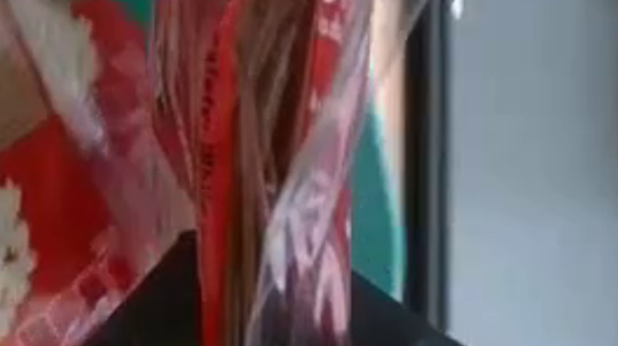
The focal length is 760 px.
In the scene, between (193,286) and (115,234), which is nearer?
(193,286)

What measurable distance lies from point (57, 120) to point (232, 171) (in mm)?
140

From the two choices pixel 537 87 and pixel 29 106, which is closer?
pixel 29 106

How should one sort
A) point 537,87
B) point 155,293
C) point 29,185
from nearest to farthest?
1. point 155,293
2. point 29,185
3. point 537,87

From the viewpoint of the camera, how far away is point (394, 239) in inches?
10.06

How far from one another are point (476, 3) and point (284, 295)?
2.041 m

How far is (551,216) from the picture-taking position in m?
2.272

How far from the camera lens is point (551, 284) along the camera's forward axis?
89.62 inches

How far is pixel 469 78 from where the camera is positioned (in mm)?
1993

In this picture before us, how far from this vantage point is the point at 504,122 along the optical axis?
2.111 meters

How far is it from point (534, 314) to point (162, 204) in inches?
84.33

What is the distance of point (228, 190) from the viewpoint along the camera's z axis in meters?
0.073

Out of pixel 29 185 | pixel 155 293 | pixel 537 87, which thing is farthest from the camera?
pixel 537 87

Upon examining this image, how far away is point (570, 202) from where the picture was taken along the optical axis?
2342 millimetres

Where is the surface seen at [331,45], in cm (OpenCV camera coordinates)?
(0.2, -1.2, 6.9)

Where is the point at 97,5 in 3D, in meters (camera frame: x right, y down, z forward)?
(-0.072, -0.057, 0.248)

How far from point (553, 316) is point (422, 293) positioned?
77.50 inches

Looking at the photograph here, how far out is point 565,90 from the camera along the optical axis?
2338 millimetres

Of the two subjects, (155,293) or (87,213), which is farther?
(87,213)

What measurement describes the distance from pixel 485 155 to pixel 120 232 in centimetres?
191.1

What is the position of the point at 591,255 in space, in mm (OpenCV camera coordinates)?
(820, 242, 2435)

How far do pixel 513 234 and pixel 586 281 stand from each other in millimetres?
411

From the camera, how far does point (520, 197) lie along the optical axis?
85.33 inches
